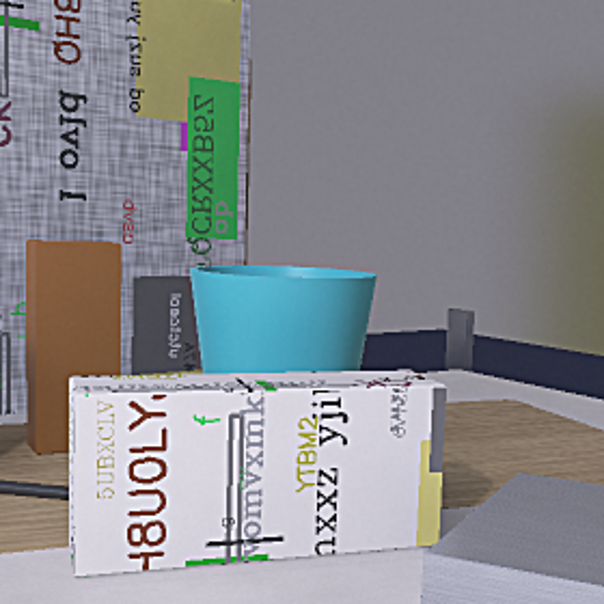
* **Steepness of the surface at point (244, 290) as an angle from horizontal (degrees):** 82
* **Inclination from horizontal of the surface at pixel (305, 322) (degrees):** 82
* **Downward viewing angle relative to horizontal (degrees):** 5
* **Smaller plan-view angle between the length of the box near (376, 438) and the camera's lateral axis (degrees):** 16
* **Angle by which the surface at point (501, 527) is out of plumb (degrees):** 90
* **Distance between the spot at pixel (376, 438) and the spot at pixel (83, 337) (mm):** 188
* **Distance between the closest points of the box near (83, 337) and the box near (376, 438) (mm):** 129
